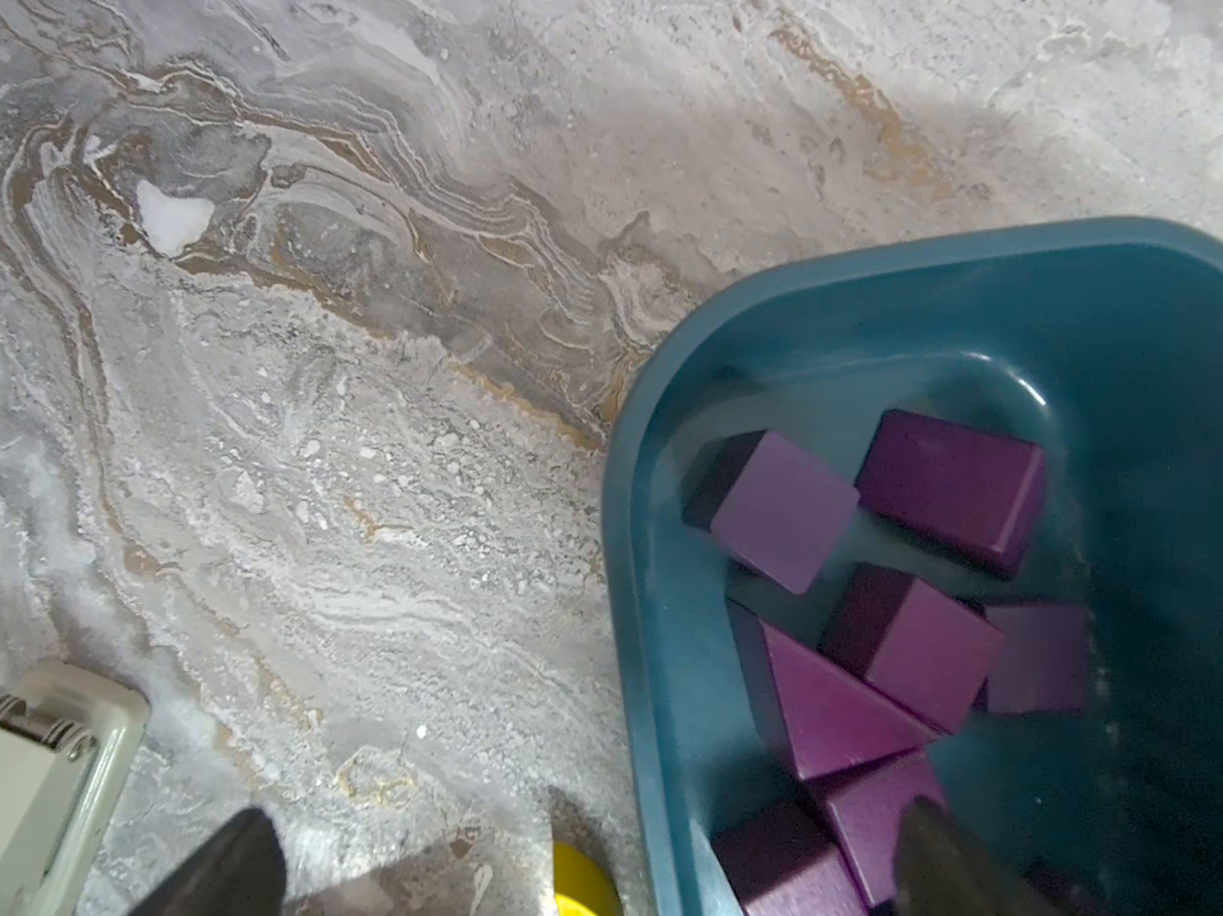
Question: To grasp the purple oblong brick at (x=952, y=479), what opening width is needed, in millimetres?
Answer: 31

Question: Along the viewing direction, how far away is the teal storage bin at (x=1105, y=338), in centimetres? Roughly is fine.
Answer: 18

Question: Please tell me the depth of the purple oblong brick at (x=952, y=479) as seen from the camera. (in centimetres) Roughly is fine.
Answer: 19

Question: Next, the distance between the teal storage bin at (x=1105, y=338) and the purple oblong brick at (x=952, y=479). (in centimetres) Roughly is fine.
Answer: 5

